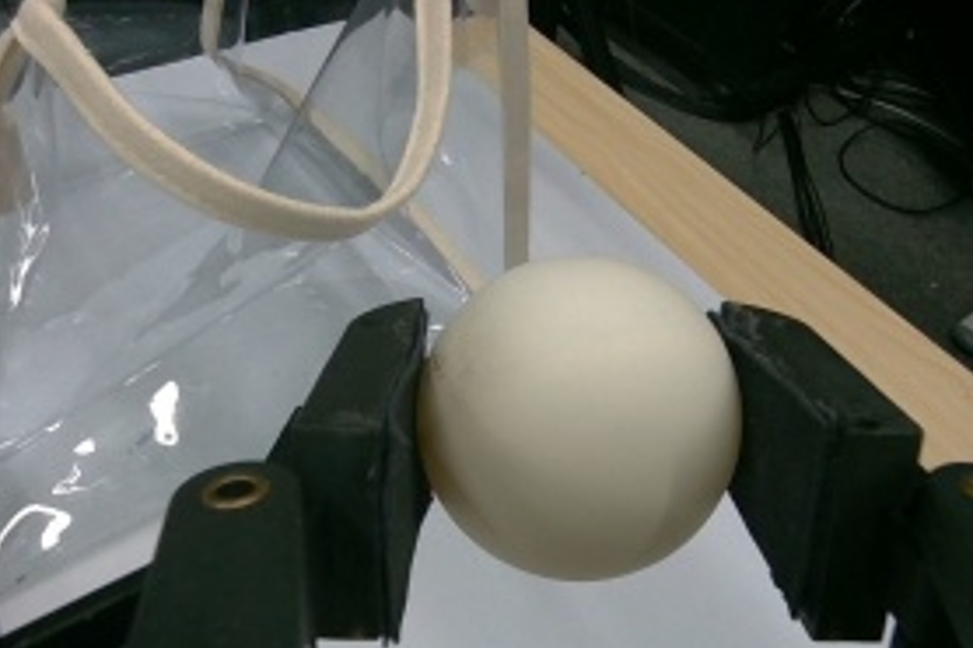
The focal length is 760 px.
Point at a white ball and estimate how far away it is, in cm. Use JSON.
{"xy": [579, 425], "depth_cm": 8.2}
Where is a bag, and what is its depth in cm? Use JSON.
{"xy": [257, 29], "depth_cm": 39.5}
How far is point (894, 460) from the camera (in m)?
0.071
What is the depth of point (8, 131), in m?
0.172
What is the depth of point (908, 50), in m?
1.766
